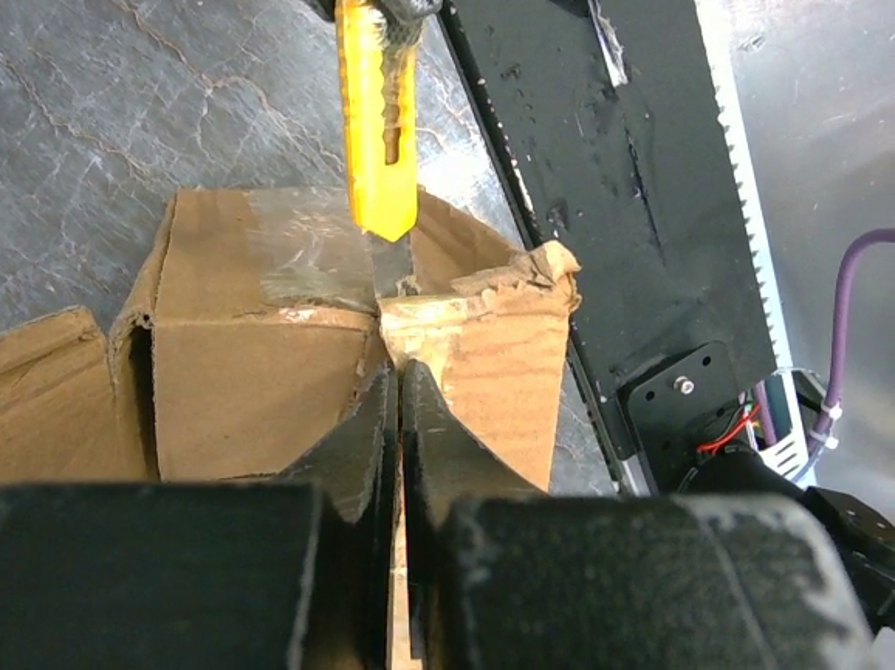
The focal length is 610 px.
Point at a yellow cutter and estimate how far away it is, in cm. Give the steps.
Pixel: (377, 59)
Edge pixels: (376, 7), (390, 241)
Apparent size = √((390 − 376)² + (241 − 7)²) = 234 px
Actual size ≈ 5.1 cm
Distance from the camera = focal length × actual size ÷ apparent size = 610 × 5.1 ÷ 234 = 13.3 cm
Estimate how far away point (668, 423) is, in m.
0.357
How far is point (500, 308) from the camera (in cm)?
15.2
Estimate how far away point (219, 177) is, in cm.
25.6
